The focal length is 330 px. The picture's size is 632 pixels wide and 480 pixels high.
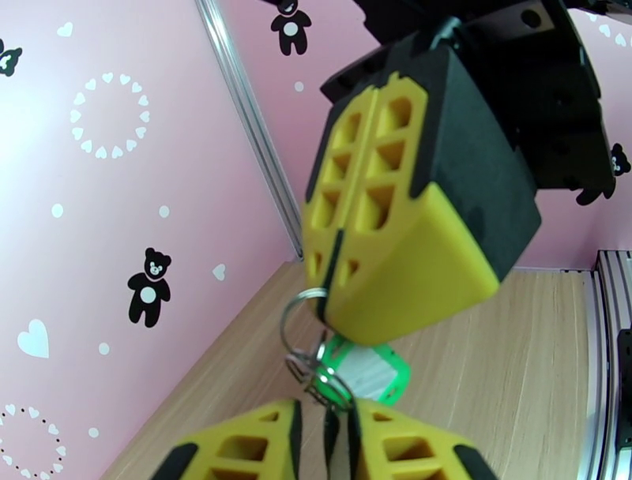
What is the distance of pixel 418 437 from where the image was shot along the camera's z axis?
0.067m

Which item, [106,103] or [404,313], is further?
[106,103]

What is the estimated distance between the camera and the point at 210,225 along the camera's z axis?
68.1 centimetres

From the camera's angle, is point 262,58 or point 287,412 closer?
point 287,412

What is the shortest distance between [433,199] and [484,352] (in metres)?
0.459

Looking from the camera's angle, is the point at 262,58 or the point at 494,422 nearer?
the point at 494,422

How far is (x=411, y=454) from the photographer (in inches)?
2.68

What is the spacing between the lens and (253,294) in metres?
0.777

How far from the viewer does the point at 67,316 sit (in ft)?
1.374

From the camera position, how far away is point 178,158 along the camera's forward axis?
0.612 m

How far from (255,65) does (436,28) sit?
2.367ft

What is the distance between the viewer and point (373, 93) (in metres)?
0.082

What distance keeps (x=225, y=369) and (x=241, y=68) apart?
66.5cm

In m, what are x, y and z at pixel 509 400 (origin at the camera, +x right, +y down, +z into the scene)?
(0.245, 0.199, 0.346)

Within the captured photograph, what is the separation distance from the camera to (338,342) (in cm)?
8.3

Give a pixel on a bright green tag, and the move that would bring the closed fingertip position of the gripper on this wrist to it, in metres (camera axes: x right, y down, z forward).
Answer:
(365, 373), offset (0.009, -0.014, -0.004)

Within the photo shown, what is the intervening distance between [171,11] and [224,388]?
81.8cm

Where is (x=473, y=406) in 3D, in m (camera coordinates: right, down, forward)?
(0.197, 0.208, 0.364)
